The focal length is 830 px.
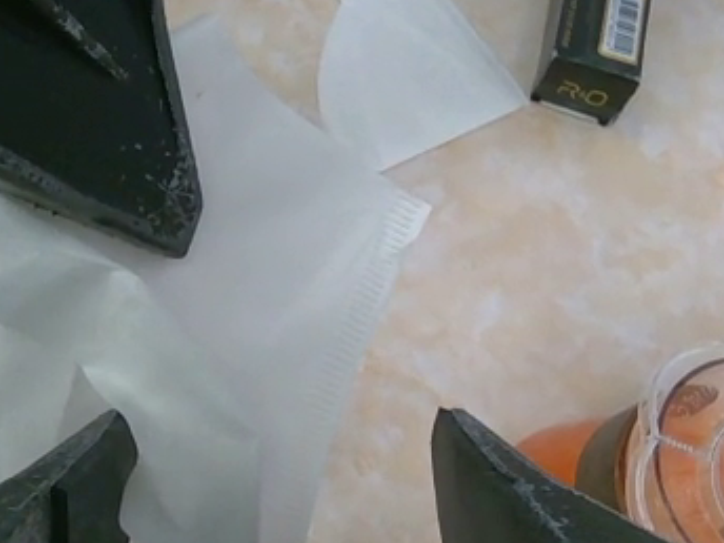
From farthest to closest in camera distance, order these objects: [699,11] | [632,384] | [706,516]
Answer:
[699,11], [632,384], [706,516]

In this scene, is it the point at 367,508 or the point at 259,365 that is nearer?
the point at 259,365

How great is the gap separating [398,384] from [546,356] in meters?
0.073

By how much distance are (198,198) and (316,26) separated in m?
0.320

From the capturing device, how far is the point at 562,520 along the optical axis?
94 millimetres

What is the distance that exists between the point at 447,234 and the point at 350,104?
0.085m

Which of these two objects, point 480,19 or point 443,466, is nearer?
point 443,466

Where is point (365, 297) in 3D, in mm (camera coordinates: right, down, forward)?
(0, 5, 155)

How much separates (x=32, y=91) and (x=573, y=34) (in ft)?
1.177

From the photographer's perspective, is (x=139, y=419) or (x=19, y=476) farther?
(x=139, y=419)

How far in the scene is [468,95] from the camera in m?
0.446

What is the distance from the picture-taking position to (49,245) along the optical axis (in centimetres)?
13.6

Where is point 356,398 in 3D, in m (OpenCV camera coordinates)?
(-0.003, 0.057, 0.366)

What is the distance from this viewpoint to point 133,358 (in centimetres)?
14.1

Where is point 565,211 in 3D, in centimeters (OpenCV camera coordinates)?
(10.2, -3.0, 42.9)

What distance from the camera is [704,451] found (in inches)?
9.36

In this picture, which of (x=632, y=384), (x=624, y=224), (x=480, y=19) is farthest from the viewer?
(x=480, y=19)

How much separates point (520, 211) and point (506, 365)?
8.3 cm

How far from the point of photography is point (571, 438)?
328 mm

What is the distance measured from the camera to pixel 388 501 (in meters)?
0.349

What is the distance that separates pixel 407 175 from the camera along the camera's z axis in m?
0.419

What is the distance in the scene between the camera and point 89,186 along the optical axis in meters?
0.124

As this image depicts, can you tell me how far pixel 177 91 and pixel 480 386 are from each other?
0.267 meters
